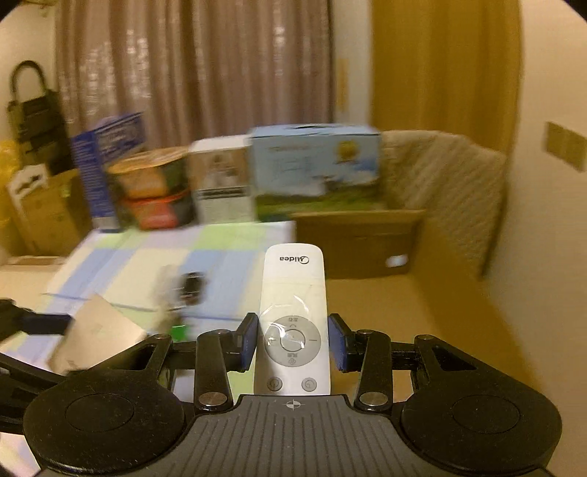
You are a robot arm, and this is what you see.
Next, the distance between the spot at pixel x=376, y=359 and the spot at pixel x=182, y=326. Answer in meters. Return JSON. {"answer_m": 0.338}
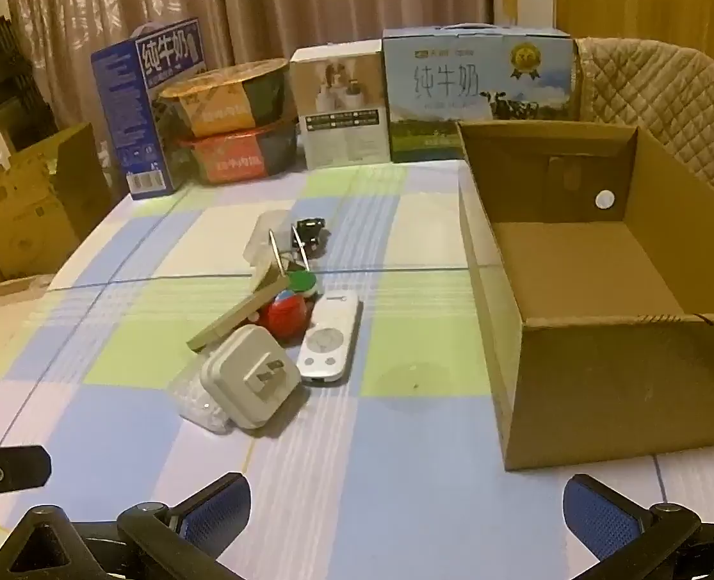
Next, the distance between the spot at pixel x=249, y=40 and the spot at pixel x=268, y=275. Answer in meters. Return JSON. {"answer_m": 1.337}
